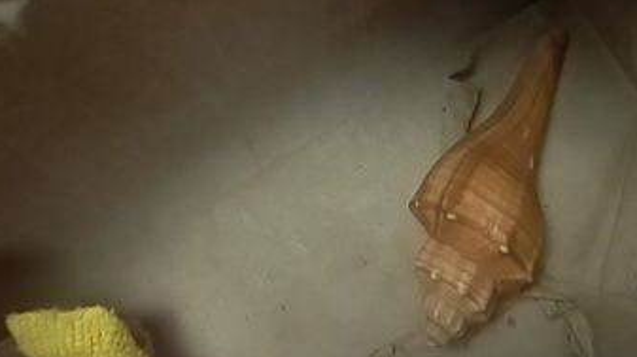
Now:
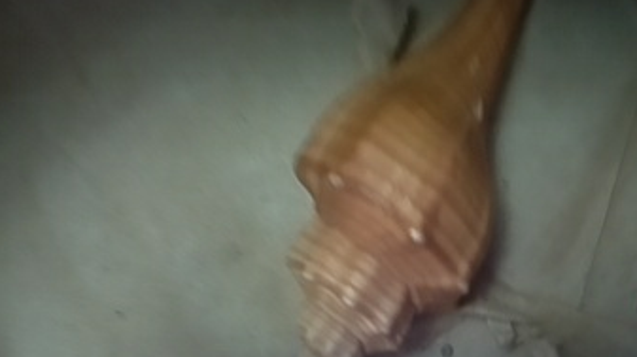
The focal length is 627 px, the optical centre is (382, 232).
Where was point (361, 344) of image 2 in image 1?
[466, 318]
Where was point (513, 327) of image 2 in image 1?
[556, 303]
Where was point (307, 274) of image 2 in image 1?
[432, 276]
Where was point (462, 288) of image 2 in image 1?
[529, 279]
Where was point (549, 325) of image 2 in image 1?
[579, 301]
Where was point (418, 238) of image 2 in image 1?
[505, 251]
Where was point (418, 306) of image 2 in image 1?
[500, 293]
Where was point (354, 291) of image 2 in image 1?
[464, 285]
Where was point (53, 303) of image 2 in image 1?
[235, 302]
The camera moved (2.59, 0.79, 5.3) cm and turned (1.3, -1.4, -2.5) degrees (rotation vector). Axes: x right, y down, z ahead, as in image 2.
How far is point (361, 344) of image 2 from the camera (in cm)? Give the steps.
In image 1: (466, 318)
Lens distortion: small
With the camera's turn undone = (466, 318) rotated by (-1.3, 1.4, 2.5) degrees = (478, 337)
Parallax in x = 478 - 361 = 117 px
Pixels from centre = 478 - 382 = 96 px
Depth = (focal length * move right - pixels from centre * move ahead) / parallax = (627 * 2.59 - 96 * 5.3) / 117 = (1623.93 - 508.8) / 117 = 1115.13 / 117 = 9.5 cm
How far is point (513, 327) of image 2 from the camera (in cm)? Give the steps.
In image 1: (556, 303)
Lens distortion: small
With the camera's turn undone = (556, 303) rotated by (-1.3, 1.4, 2.5) degrees = (570, 326)
Parallax in x = 570 - 513 = 57 px
Pixels from centre = 570 - 382 = 188 px
Depth = (focal length * move right - pixels from centre * move ahead) / parallax = (627 * 2.59 - 188 * 5.3) / 57 = (1623.93 - 996.4) / 57 = 627.53 / 57 = 11.0 cm
